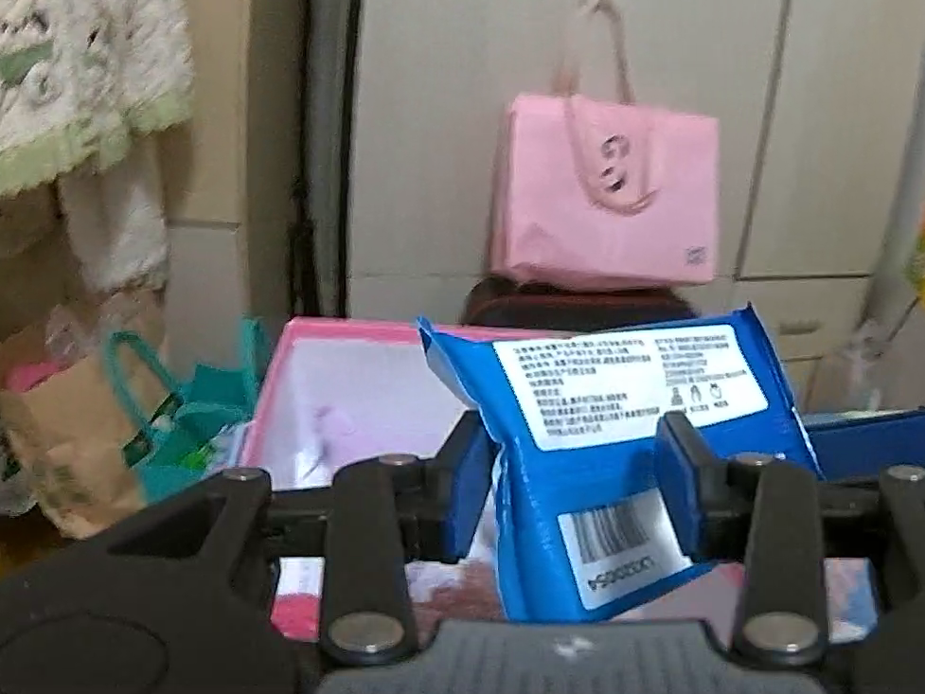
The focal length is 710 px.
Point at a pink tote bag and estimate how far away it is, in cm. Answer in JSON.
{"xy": [605, 197], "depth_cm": 103.0}
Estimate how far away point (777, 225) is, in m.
1.288
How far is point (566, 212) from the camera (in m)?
1.015
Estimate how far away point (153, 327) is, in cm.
100.4
